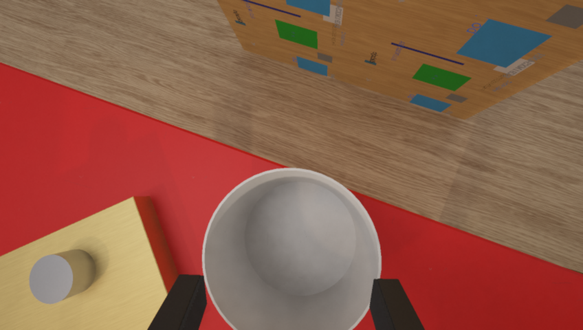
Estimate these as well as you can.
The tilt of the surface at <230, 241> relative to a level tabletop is 87 degrees.
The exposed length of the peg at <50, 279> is 21mm.
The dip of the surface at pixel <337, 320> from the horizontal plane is 88 degrees.
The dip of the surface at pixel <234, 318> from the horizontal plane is 89 degrees.
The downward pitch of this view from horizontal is 82 degrees.
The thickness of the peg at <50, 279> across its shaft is 32mm.
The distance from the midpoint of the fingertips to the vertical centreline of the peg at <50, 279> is 167mm.
